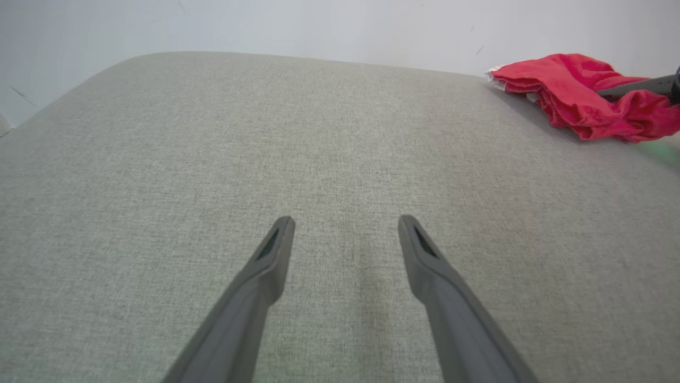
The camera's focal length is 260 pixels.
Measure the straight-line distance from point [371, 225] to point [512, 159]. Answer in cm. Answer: 14.1 centimeters
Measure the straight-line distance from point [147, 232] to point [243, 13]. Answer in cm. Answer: 52.2 centimeters
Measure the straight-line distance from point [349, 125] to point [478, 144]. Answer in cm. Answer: 11.1 centimeters
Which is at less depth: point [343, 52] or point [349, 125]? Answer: Point [349, 125]
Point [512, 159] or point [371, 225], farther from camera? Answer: Point [512, 159]
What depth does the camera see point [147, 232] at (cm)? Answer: 14.6 centimeters
